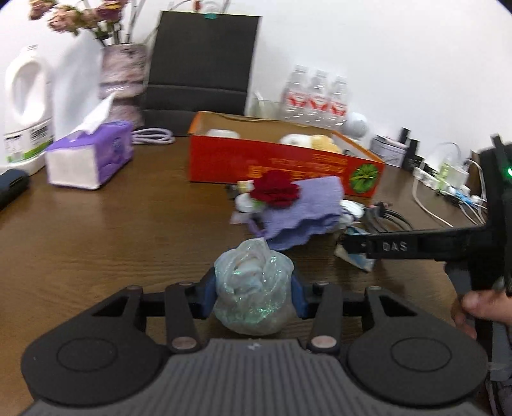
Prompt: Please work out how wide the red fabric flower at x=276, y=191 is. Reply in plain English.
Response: The breadth of the red fabric flower at x=276, y=191 is about 5.3cm.

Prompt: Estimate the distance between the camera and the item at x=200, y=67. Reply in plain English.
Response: In camera coordinates, the item at x=200, y=67 has a depth of 46.2cm.

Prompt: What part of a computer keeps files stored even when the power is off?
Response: The storage drive

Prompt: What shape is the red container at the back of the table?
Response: A long rectangular box

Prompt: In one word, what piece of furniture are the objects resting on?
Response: Table

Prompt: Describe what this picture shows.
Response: A wooden table holds a game controller, a crumpled white plastic item, a purple tissue box, a red box and assorted other things, with a hand holding a black camera on the right.

